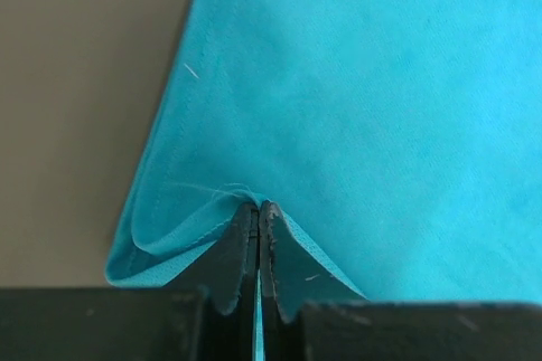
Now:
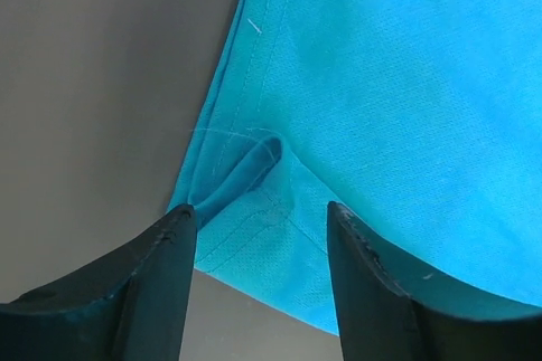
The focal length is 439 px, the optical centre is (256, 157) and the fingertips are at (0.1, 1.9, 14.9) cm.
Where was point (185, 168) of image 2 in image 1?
[124, 217]
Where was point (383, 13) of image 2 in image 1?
[317, 62]
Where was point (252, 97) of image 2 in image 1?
[188, 142]
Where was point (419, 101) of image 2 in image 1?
[355, 145]
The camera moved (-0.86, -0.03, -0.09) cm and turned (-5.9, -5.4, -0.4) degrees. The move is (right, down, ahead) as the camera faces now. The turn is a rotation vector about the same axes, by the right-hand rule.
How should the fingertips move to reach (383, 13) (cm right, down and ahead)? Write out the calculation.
In image 1: (317, 62)
Lens distortion: small
With the camera's turn undone = (317, 62) rotated by (5.9, 5.4, 0.4) degrees = (363, 12)
Disparity in x = 363 - 383 = -20 px
Pixels from centre = 363 - 256 = 107 px
Depth = (focal length * move right - pixels from centre * move ahead) / disparity = (439 * (-0.86) - 107 * (-0.09)) / (-20) = (-377.54 - (-9.63)) / (-20) = -367.91 / (-20) = 18.4 cm
Right of the camera = (x - centre x) * depth / focal length = (383 - 256) * 18.4 / 439 = 5.3 cm
Down from the camera = (y - centre y) * depth / focal length = (13 - 157) * 18.4 / 439 = -6.0 cm
From the fingertips = (right, down, depth) - fingertips = (5.3, -6.0, 18.4) - (0.1, 1.9, 14.9) = (5.2, -7.9, 3.5) cm
Between the fingers? no
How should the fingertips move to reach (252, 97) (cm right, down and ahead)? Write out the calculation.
In image 1: (188, 142)
Lens distortion: small
With the camera's turn undone = (188, 142) rotated by (5.9, 5.4, 0.4) degrees = (230, 96)
Disparity in x = 230 - 252 = -22 px
Pixels from centre = 230 - 256 = -26 px
Depth = (focal length * move right - pixels from centre * move ahead) / disparity = (439 * (-0.86) - (-26) * (-0.09)) / (-22) = (-377.54 - 2.34) / (-22) = -379.88 / (-22) = 17.3 cm
Right of the camera = (x - centre x) * depth / focal length = (252 - 256) * 17.3 / 439 = -0.2 cm
Down from the camera = (y - centre y) * depth / focal length = (97 - 157) * 17.3 / 439 = -2.4 cm
From the fingertips = (right, down, depth) - fingertips = (-0.2, -2.4, 17.3) - (0.1, 1.9, 14.9) = (-0.3, -4.3, 2.4) cm
Between the fingers? no
